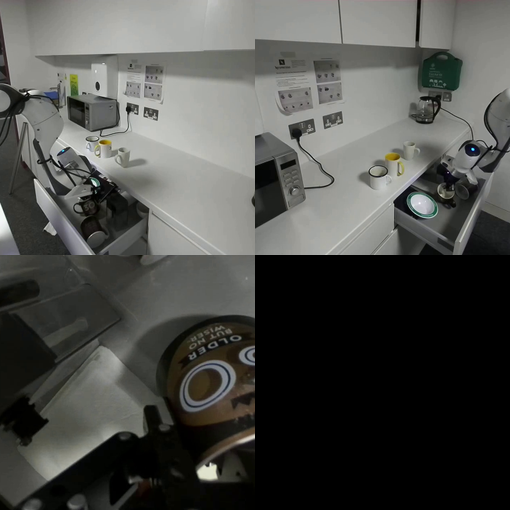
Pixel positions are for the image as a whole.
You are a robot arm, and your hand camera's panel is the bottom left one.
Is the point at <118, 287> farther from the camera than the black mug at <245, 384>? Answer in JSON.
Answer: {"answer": true}
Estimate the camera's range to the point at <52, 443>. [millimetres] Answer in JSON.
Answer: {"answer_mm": 311}
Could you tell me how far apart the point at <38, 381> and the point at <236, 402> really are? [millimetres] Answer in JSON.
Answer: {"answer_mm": 99}
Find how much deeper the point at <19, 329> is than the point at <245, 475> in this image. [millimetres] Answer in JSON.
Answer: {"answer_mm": 55}
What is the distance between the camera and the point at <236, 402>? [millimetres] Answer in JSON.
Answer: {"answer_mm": 118}
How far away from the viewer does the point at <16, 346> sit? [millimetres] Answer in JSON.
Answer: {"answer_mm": 138}
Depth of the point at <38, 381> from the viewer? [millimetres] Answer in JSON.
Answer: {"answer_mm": 147}
